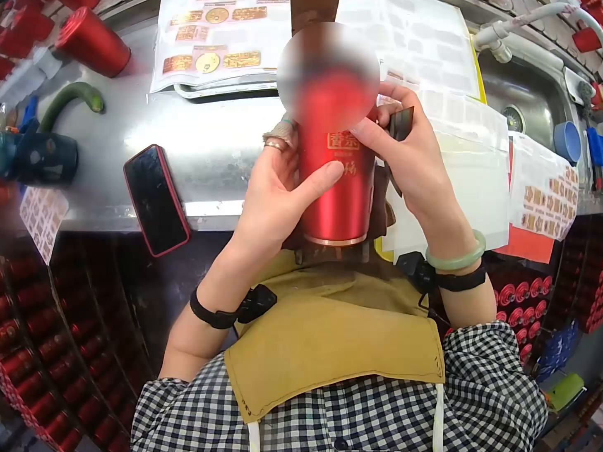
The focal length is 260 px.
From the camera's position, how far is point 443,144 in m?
0.346

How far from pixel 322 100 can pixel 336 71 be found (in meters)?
0.039

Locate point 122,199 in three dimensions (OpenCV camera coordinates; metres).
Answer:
(-0.316, -0.043, 0.365)

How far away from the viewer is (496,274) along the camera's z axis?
0.798 meters

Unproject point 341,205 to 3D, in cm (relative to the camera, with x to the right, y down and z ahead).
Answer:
(4.2, -2.1, 26.5)

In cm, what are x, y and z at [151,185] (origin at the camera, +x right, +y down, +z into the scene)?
(-23.4, -6.1, 34.4)

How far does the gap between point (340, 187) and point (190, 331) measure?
25.6 cm

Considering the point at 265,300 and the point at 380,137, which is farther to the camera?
the point at 265,300

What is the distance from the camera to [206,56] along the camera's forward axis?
327 mm

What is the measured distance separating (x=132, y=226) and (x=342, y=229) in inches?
13.58

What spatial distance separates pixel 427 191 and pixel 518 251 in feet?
1.258

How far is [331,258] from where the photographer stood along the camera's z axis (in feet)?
1.179

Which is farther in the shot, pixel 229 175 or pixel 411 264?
pixel 229 175

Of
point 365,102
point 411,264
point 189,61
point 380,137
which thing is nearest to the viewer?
point 380,137

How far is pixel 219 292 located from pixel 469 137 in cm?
43.8

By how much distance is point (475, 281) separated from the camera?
0.239 m

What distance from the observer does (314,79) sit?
0.775ft

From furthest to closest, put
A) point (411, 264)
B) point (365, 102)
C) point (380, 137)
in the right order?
1. point (411, 264)
2. point (365, 102)
3. point (380, 137)

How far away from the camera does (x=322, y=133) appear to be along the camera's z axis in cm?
24.1

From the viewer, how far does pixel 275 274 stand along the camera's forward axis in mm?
465

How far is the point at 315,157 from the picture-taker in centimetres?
24.6

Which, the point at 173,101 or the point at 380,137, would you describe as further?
the point at 173,101

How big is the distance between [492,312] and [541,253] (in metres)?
0.302
